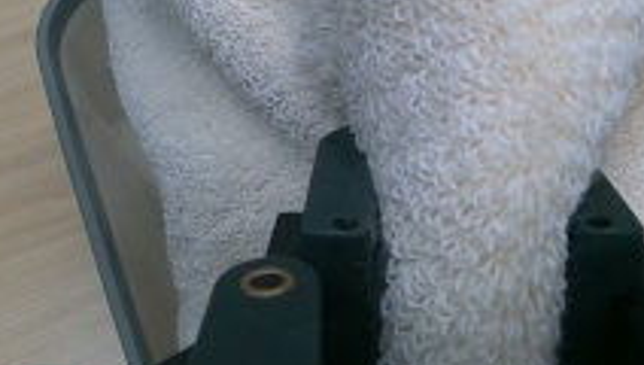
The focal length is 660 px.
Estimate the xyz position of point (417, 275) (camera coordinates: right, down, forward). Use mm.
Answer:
(12, 11, 82)

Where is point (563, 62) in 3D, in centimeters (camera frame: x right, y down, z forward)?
(3.1, -1.6, 8.3)

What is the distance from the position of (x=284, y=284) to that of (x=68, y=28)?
237 millimetres

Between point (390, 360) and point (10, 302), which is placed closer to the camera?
point (390, 360)

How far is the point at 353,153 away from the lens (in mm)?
96

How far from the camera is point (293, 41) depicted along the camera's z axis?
0.106m

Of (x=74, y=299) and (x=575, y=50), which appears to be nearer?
(x=575, y=50)

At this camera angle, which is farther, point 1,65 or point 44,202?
point 1,65

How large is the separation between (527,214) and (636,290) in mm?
15

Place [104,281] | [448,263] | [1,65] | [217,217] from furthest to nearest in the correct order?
[1,65] > [104,281] > [217,217] > [448,263]

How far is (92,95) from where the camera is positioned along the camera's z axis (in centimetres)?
29.1

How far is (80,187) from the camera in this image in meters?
0.240

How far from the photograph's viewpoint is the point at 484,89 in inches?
3.26

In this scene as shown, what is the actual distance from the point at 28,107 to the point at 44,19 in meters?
0.103

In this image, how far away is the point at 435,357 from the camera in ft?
0.264

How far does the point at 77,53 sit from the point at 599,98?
0.809 ft

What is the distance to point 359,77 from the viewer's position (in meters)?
0.092

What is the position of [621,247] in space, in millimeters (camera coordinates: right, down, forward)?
(36, 8, 77)

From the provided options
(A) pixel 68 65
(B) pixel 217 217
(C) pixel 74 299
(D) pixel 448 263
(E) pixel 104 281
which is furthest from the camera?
(C) pixel 74 299

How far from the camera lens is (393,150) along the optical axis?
0.088 metres

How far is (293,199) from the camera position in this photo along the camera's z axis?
4.61 inches
